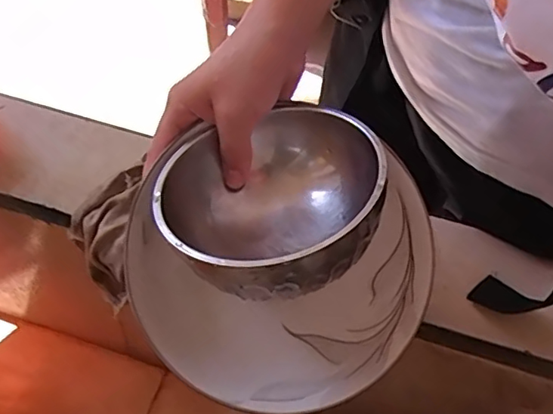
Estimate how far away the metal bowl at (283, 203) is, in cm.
33.6
